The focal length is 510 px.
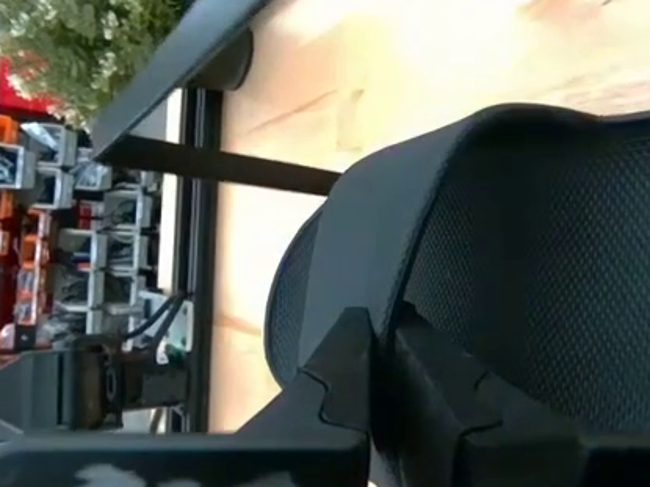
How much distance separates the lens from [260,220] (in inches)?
17.60

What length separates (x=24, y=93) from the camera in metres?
0.398

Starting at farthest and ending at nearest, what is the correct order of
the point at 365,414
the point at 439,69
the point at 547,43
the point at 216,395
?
the point at 216,395 → the point at 439,69 → the point at 547,43 → the point at 365,414

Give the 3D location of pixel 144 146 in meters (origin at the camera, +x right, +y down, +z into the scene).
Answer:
(-0.054, -0.029, 0.153)

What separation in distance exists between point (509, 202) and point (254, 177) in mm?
87

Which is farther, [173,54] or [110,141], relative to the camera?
[110,141]

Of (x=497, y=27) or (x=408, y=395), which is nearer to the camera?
(x=408, y=395)

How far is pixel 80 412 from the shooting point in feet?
1.443

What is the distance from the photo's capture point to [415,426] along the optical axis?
0.254ft

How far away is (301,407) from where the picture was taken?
0.063 meters

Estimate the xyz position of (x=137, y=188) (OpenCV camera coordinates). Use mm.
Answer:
(-770, -224, 2074)

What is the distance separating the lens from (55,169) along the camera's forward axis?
1860 millimetres

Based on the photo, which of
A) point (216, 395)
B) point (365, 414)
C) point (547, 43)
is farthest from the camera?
point (216, 395)

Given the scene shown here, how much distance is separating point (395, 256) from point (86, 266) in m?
2.071

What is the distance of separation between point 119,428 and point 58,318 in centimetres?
167.9

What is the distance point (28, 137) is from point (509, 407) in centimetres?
213.4

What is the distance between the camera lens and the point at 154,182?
2.088 meters

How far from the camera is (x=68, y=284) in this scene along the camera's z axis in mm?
1947

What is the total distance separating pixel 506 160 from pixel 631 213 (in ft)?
0.126

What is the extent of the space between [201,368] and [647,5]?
18.11 inches

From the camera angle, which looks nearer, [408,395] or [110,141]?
[408,395]

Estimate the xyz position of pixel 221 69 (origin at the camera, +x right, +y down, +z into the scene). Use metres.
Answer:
(-0.096, -0.162, 0.470)

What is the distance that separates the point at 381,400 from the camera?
0.093 metres
